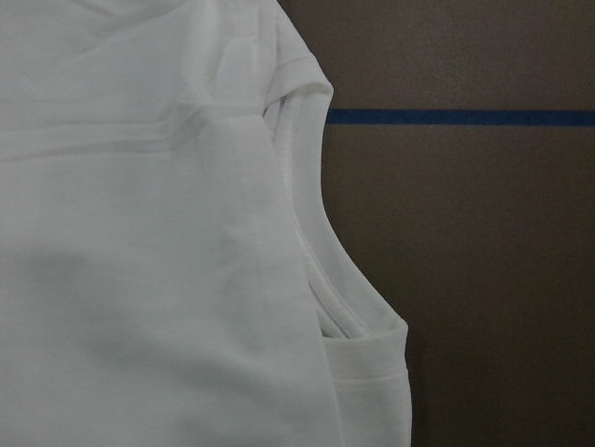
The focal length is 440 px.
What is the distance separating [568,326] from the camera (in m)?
0.225

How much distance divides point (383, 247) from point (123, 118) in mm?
178

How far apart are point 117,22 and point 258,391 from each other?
25.4 cm

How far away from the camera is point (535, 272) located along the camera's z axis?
23.3cm

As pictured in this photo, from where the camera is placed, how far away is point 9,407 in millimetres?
230

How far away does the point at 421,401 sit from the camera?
22.1cm

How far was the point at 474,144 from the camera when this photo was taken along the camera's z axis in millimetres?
253

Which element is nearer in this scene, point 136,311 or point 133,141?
point 136,311

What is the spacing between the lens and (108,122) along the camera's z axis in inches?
10.73

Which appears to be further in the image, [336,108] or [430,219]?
[336,108]

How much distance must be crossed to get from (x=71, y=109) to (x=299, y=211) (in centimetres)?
16.2

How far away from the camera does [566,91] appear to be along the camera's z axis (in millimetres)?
259

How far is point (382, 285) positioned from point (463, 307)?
4.4cm

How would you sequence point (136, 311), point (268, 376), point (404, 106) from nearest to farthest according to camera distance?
point (268, 376)
point (136, 311)
point (404, 106)

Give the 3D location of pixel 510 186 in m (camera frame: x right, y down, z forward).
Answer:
(0.120, -0.021, 0.246)

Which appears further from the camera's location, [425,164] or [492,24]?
[492,24]

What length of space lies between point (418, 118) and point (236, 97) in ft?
0.364

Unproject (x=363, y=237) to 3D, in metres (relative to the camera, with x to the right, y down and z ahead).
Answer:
(0.037, 0.008, 0.242)

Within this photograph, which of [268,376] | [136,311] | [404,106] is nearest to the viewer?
[268,376]

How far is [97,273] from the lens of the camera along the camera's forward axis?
9.62 inches

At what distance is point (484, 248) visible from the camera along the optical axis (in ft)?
0.779

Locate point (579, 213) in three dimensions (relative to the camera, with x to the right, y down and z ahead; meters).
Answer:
(0.156, -0.005, 0.240)

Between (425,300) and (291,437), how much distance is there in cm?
9.6
